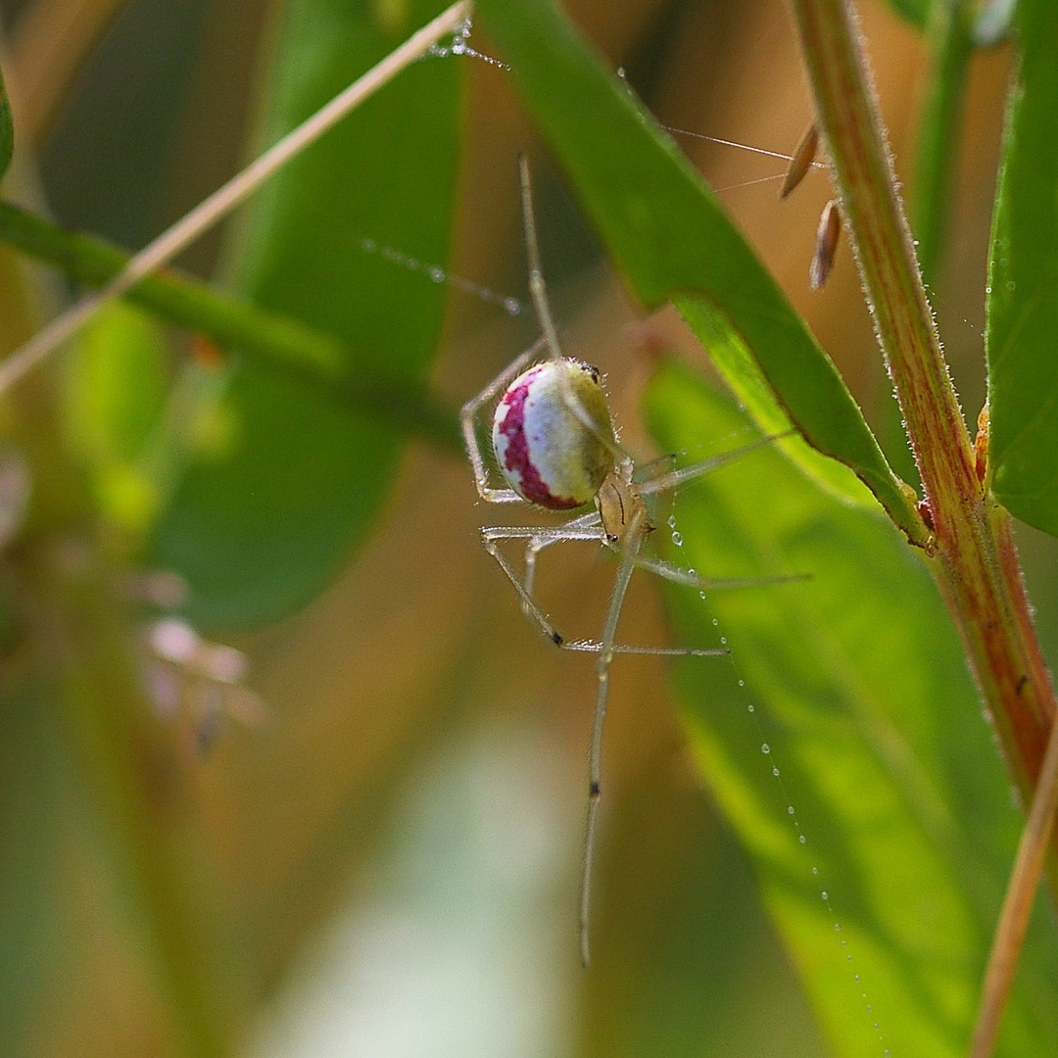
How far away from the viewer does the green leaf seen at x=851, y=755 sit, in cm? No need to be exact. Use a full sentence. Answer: The camera is separated from the green leaf seen at x=851, y=755 by 7 cm.
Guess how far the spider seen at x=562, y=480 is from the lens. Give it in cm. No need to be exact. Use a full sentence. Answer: The spider seen at x=562, y=480 lies at roughly 7 cm from the camera.
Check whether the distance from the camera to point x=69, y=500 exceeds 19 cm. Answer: No.
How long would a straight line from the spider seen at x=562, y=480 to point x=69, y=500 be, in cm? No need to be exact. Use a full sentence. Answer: Going straight from the spider seen at x=562, y=480 to point x=69, y=500 covers 3 cm.
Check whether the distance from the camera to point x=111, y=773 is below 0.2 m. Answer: Yes.
